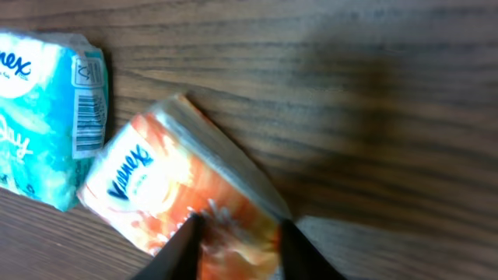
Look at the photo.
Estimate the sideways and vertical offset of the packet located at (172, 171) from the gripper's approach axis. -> 28 mm left, 20 mm up
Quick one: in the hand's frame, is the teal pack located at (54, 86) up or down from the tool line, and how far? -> 49 mm up
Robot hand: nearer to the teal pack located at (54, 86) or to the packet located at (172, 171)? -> the packet
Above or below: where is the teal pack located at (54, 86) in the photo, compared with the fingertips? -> above
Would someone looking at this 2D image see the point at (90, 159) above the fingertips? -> yes
